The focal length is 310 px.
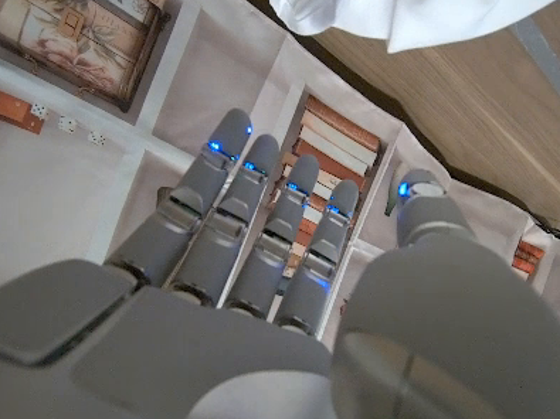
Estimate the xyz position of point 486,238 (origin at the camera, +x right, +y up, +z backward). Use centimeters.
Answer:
(41.7, -5.5, -60.9)

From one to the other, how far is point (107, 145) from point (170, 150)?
6.5 centimetres

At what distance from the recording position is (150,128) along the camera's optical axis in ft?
1.230

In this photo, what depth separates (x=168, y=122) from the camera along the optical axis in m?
0.380

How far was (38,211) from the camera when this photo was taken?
342 mm

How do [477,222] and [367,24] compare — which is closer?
[367,24]

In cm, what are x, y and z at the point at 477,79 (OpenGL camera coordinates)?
(23.8, 14.4, -37.8)

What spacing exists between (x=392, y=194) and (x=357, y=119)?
12.9 cm

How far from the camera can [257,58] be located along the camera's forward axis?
402 millimetres

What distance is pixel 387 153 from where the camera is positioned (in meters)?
0.484

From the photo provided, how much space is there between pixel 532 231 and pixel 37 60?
872 millimetres

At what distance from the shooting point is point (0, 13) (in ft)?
1.029

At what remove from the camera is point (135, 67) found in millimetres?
365

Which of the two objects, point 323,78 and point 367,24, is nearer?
point 367,24

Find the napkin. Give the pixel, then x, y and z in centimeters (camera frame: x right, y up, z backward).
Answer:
[417, 3], at (7.8, 10.6, -18.1)

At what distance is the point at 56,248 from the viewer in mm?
350

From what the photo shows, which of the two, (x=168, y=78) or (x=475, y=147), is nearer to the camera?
(x=168, y=78)

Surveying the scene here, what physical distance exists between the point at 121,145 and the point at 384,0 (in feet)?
0.986
